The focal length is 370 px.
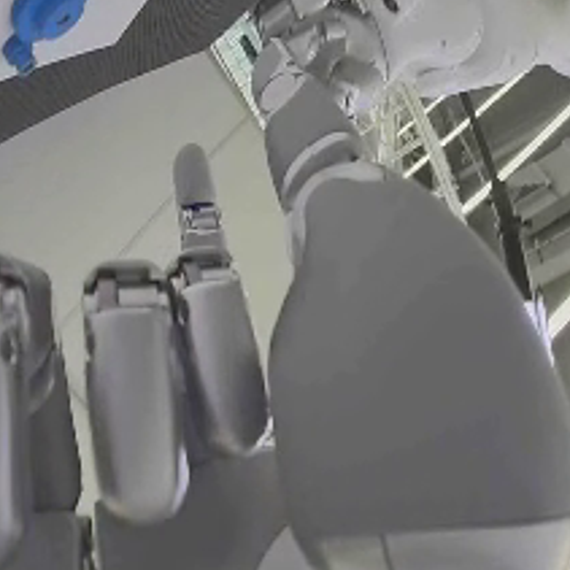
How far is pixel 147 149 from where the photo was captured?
1.220 meters

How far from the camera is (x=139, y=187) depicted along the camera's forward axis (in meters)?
1.232

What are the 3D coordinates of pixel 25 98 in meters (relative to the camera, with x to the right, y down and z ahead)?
(-0.269, -0.148, 0.301)

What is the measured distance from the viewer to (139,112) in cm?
115.7

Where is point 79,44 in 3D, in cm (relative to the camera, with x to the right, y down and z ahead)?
(-20.4, -18.5, 29.5)

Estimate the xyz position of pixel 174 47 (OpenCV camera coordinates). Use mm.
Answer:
(-196, -331, 569)

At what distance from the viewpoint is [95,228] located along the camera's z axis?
1119mm

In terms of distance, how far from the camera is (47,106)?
1.198ft

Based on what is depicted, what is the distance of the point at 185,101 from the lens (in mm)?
1295

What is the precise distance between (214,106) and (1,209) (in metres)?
0.882

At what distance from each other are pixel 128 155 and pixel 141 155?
5.6 centimetres

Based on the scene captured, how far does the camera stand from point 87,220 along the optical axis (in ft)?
3.575

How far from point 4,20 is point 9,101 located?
13.2cm

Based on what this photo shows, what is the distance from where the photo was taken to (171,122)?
1.276 metres

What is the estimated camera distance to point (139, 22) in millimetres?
370
